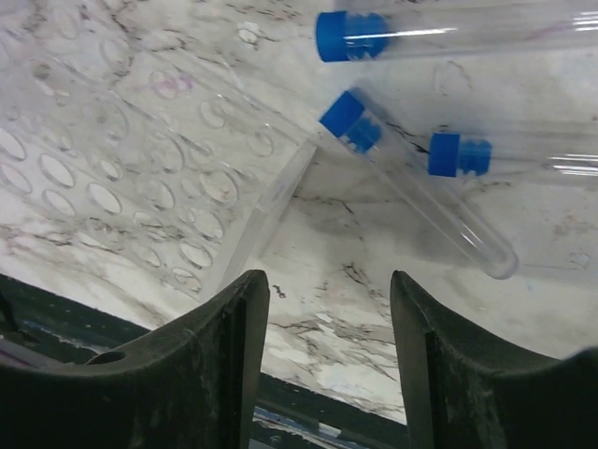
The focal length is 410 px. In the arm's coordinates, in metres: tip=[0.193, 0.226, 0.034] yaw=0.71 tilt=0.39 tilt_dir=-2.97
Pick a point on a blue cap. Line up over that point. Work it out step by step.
Blue cap: at (338, 25)
Spot straight below the gripper: (347, 240)
Offset right in the image ~ 0.002 m
Offset up in the image ~ 0.083 m
Image right, in the arm's axes = (cos(yaw), sin(yaw)) = (cos(0.71), sin(0.71)) = (0.758, 0.652)
Image up, in the arm's axes = (-sin(yaw), cos(yaw)) = (-0.652, 0.758)
Move = offset right * image right + offset up * image up = 0.002 * (0.758, 0.652) + 0.083 * (-0.652, 0.758) = (-0.053, 0.064) m
Target = tip + move = (0.193, 0.226) + (-0.053, 0.064) = (0.140, 0.290) m
Length of the move = sqrt((-0.053)**2 + 0.064**2) = 0.083 m
Lined up before the move (within 0.02 m)? 0.083 >= 0.02, so no
